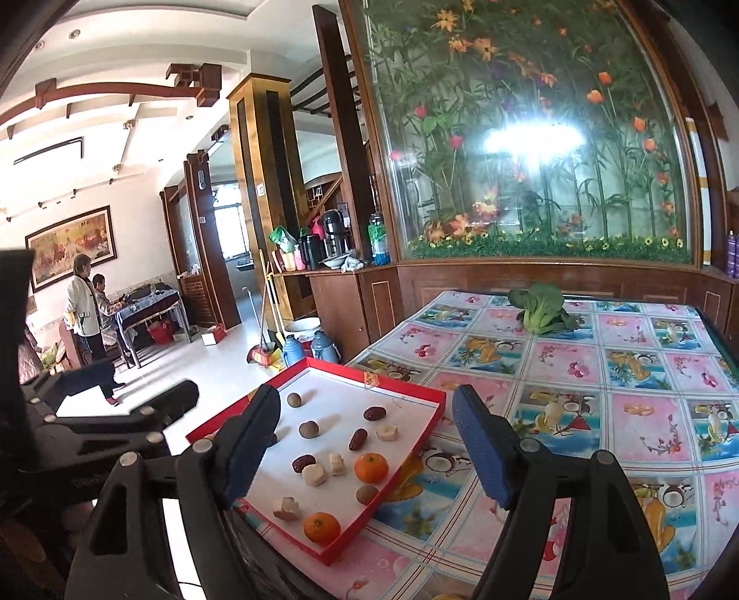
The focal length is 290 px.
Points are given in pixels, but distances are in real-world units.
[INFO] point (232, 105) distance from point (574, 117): 261.7 centimetres
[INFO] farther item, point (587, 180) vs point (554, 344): Point (587, 180)
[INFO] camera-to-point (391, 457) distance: 28.8 centimetres
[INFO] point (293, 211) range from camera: 215.5 centimetres
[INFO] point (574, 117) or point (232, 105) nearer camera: Point (574, 117)
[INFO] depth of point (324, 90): 276.6 centimetres
